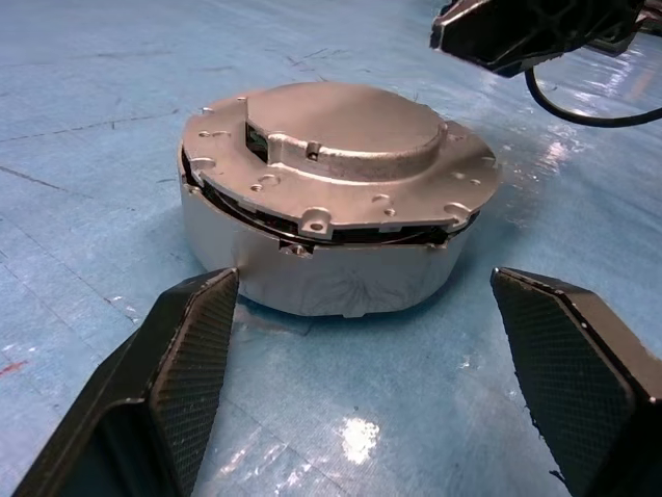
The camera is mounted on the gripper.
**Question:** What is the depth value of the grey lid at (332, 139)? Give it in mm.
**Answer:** 105 mm from the camera.

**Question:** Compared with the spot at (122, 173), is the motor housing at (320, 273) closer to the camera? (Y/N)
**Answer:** Y

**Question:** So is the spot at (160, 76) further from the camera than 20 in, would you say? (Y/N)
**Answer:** N

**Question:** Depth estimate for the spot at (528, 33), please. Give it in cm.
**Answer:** It's 10.9 cm away.

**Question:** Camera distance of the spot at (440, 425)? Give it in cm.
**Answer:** 9.8 cm or so.

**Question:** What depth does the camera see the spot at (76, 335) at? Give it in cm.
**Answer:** Close to 10.1 cm.

